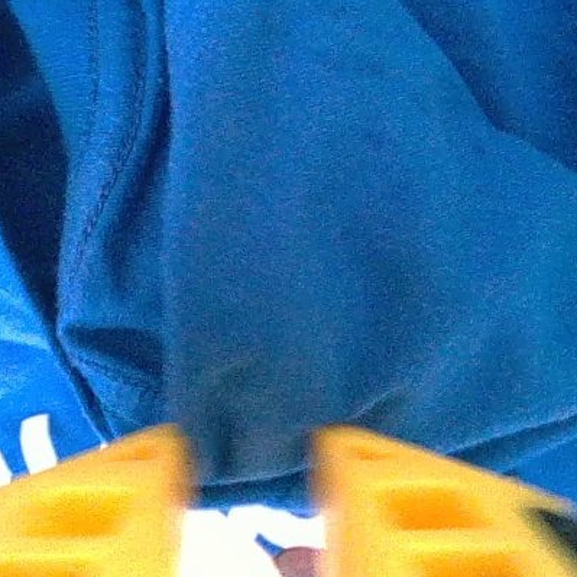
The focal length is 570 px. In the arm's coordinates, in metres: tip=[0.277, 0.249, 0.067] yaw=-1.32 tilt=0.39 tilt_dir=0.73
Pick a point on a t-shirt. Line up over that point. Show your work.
T-shirt: at (255, 165)
Spot straight below the gripper: (254, 450)
Error right in the picture: about 0.001 m
Error up in the picture: about 0.046 m
Picture right, in the arm's axes = (cos(yaw), sin(yaw)) = (cos(-1.32), sin(-1.32)) = (0.248, -0.969)
Picture up, in the arm's axes = (-sin(yaw), cos(yaw)) = (0.969, 0.248)
Move = error right * picture right + error up * picture up = 0.001 * (0.248, -0.969) + 0.046 * (0.969, 0.248) = (0.045, 0.010) m
Target = tip + move = (0.277, 0.249) + (0.045, 0.010) = (0.322, 0.259) m
Distance to move = sqrt(0.045^2 + 0.010^2) = 0.046 m
Lined up to begin with (within 0.02 m)? 0.046 >= 0.02, so no
